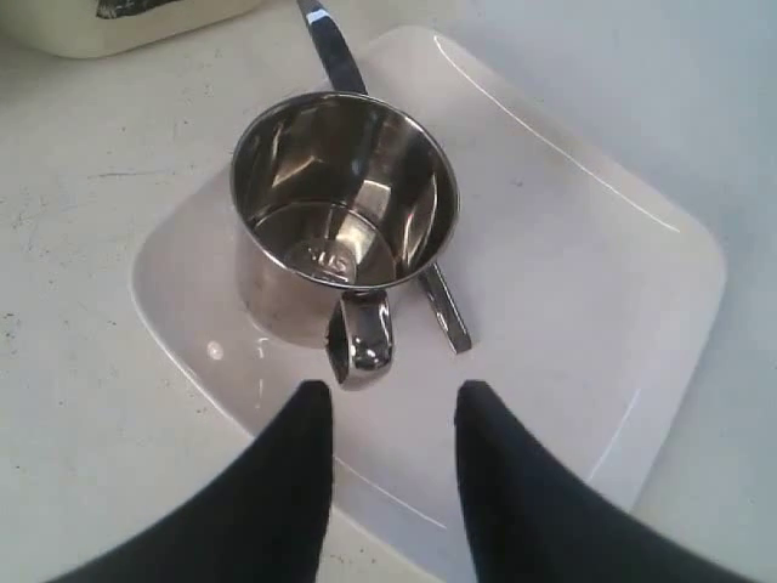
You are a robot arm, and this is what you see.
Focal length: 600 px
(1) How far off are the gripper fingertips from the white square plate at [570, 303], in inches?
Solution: 8.2 in
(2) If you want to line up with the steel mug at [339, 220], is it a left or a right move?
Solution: Left
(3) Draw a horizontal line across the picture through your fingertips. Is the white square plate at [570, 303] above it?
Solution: Yes
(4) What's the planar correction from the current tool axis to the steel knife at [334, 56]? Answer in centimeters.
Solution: 3.0 cm left, 6.3 cm up
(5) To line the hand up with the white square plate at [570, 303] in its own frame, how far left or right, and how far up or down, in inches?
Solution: 3.6 in right, 2.1 in down
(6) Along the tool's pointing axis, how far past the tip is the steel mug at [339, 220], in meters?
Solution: 0.174 m
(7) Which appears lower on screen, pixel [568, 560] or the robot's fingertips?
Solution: Pixel [568, 560]
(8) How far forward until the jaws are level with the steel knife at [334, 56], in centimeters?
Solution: 24.6 cm
